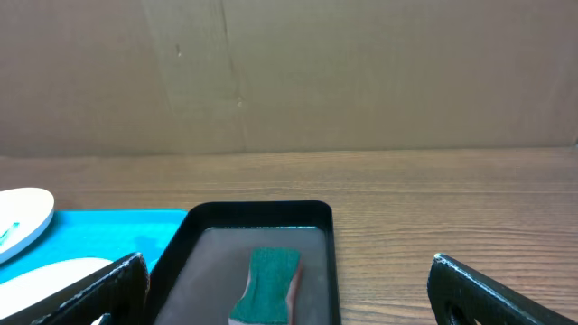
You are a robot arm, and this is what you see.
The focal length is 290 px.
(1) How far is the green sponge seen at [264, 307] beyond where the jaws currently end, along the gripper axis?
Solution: ~11 cm
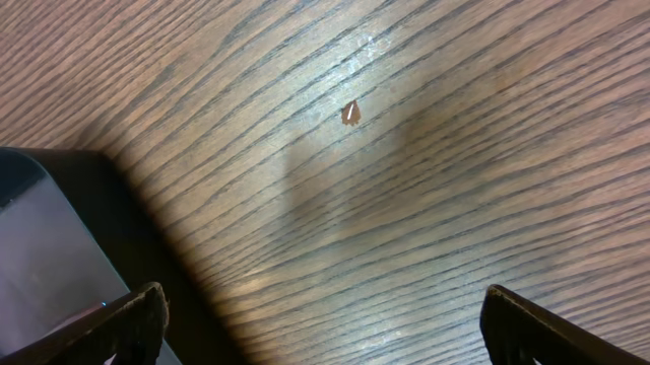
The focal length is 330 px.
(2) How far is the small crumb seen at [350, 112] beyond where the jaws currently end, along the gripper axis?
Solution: ~9 cm
